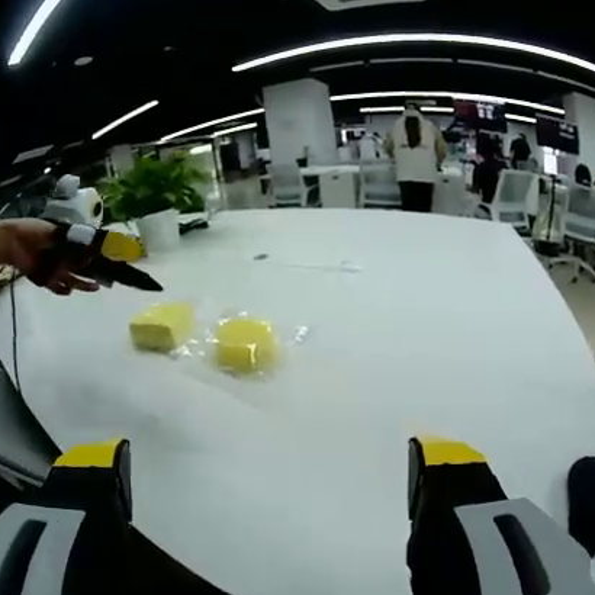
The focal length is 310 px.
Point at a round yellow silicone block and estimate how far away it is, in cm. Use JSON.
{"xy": [247, 346], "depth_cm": 36.1}
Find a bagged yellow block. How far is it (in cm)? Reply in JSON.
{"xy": [164, 327], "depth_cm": 42.8}
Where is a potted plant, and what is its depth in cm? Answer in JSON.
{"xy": [154, 190], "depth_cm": 86.9}
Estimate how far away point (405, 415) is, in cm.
27.0
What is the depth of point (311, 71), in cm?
431.7
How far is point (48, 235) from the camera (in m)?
0.29
